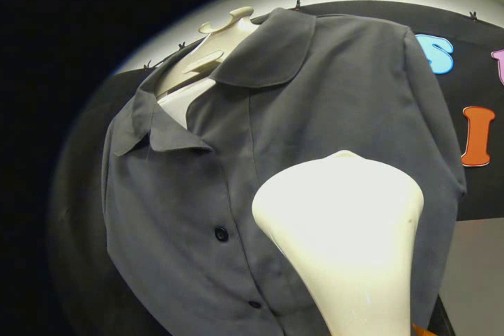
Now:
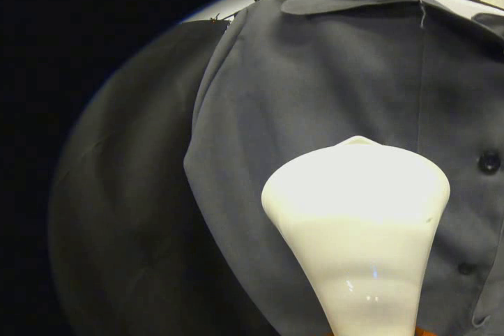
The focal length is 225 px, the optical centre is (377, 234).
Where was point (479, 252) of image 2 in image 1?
[248, 295]
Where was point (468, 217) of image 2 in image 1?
[225, 274]
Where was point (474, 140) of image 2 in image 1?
[203, 228]
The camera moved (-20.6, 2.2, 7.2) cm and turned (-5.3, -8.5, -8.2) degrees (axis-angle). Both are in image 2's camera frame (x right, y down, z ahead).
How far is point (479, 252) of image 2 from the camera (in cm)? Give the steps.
In image 1: (248, 295)
Lens distortion: too large to triangulate
Estimated depth ≈ 17.1 cm
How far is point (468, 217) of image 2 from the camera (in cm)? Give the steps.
In image 1: (225, 274)
Lens distortion: too large to triangulate
Estimated depth ≈ 15.6 cm
